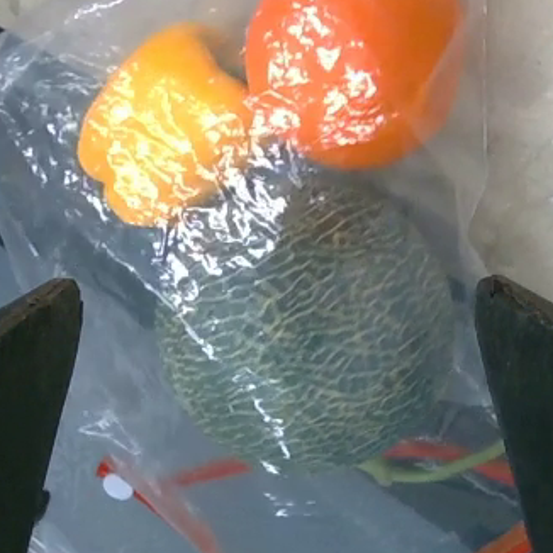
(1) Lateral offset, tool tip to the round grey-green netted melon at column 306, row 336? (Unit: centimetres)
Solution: right: 1cm
